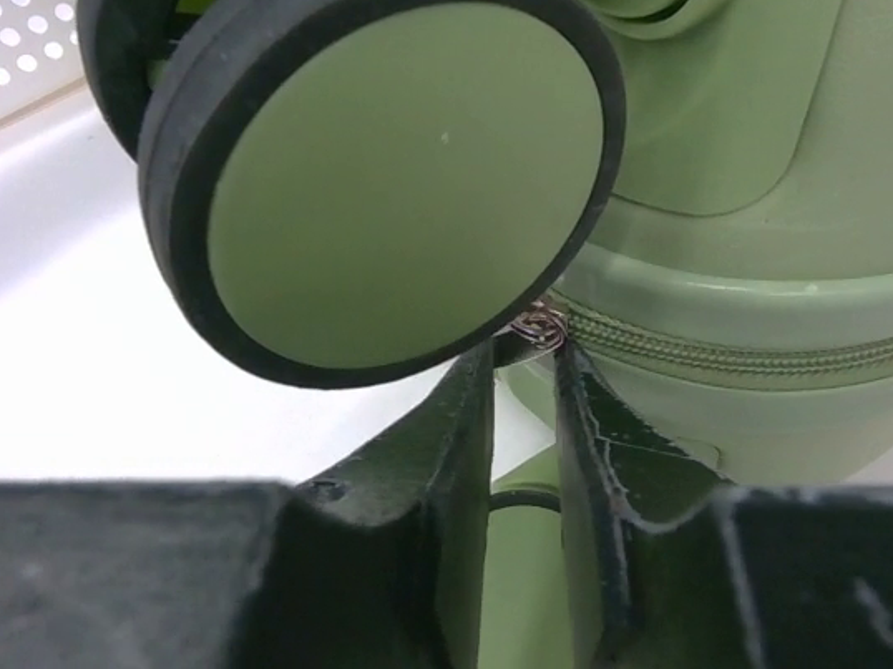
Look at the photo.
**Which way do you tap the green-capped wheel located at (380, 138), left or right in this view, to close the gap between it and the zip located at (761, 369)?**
right

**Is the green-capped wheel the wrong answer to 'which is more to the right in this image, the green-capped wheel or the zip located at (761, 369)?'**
yes

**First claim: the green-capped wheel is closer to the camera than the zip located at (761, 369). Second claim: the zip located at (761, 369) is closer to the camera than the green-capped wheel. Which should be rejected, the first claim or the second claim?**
the second claim

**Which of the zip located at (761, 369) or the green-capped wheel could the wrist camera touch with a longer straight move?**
the zip

